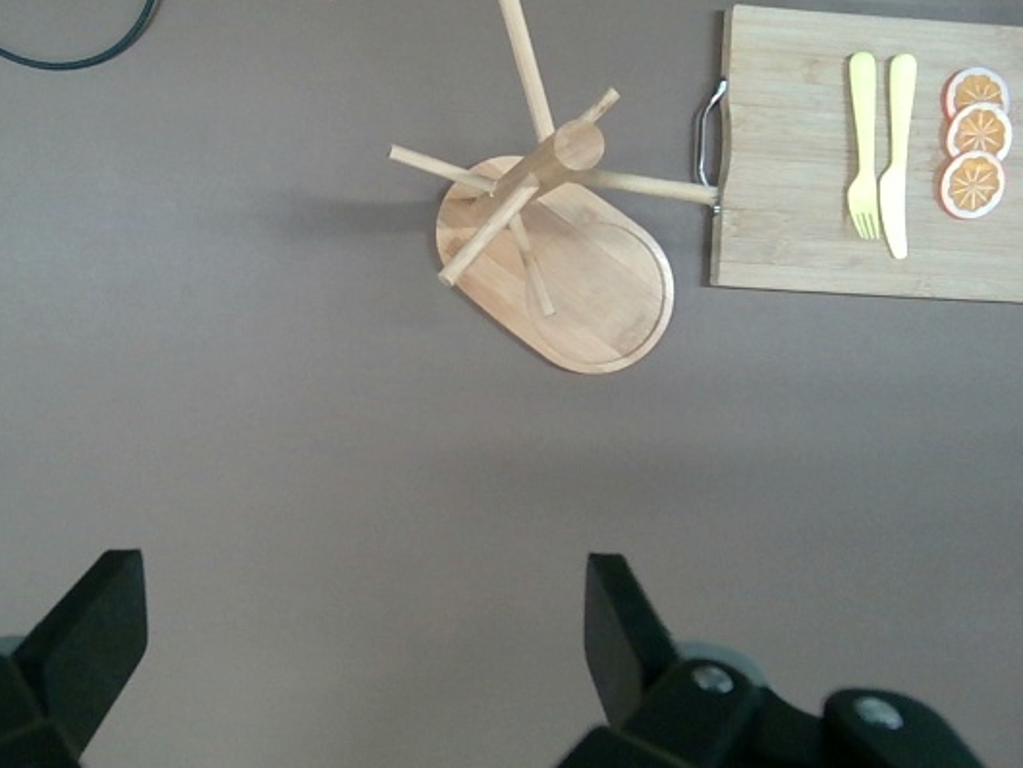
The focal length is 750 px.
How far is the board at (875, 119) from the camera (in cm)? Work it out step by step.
True size ≈ 23.8 cm
Edges: (865, 294), (881, 19)
Apparent size = √((881 − 865)² + (294 − 19)²) = 275 px
Depth = focal length × true size / apparent size = 750 × 23.8 / 275 = 64.9 cm
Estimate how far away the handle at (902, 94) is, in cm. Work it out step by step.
True size ≈ 9.4 cm
Edges: (902, 54), (902, 164)
Apparent size = 164 − 54 = 110 px
Depth = focal length × true size / apparent size = 750 × 9.4 / 110 = 64.1 cm
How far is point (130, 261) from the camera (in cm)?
62.2
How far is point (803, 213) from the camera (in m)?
0.64
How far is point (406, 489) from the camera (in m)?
0.64
